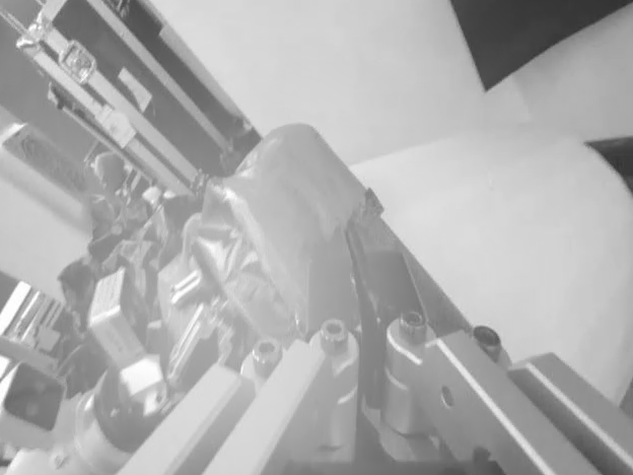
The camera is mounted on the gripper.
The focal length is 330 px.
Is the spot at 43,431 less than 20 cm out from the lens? nope
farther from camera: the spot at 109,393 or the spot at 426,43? the spot at 426,43
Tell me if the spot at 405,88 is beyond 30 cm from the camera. yep
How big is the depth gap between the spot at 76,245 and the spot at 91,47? 46.0 cm
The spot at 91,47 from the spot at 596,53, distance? 132.7 cm
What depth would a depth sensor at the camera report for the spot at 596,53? 38.5 cm
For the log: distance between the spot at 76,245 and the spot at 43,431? 156.6 cm
